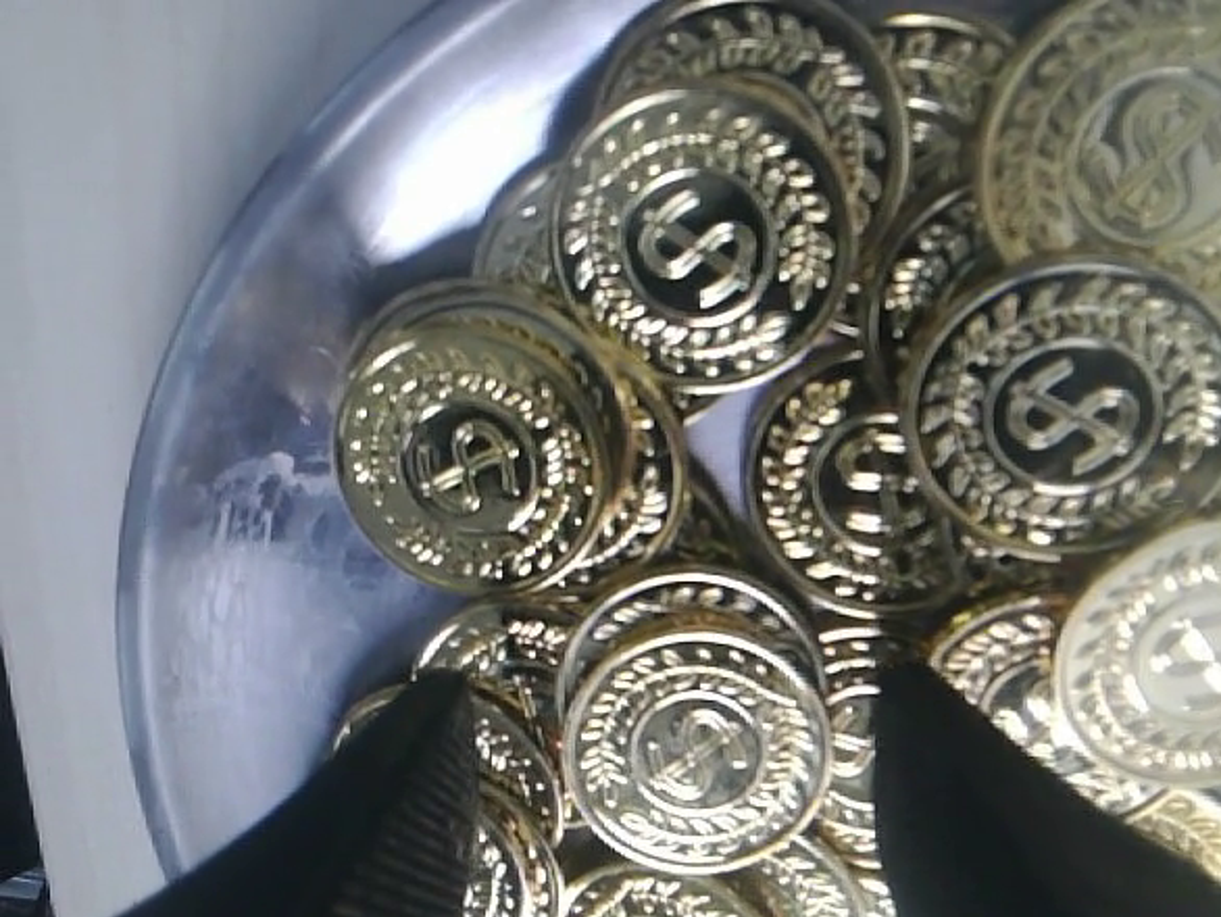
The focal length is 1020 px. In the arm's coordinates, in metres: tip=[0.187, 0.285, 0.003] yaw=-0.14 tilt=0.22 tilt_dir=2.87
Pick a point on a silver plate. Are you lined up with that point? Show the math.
Silver plate: at (265, 615)
Going straight down, the gripper lands at: (690, 706)
Gap right in the image ≈ -0.058 m
Gap up in the image ≈ 0.005 m
Image right, in the arm's axes = (cos(yaw), sin(yaw)) = (cos(-0.14), sin(-0.14)) = (0.990, -0.140)
Image up, in the arm's axes = (-sin(yaw), cos(yaw)) = (0.140, 0.990)
Move = gap right · image right + gap up · image up = -0.058 · (0.990, -0.140) + 0.005 · (0.140, 0.990) = (-0.057, 0.013) m
Target = tip + move = (0.187, 0.285) + (-0.057, 0.013) = (0.130, 0.298) m
Length of the move = √((-0.057)² + 0.013²) = 0.058 m
Lined up (within 0.02 m)? 0.058 ≥ 0.02, so no
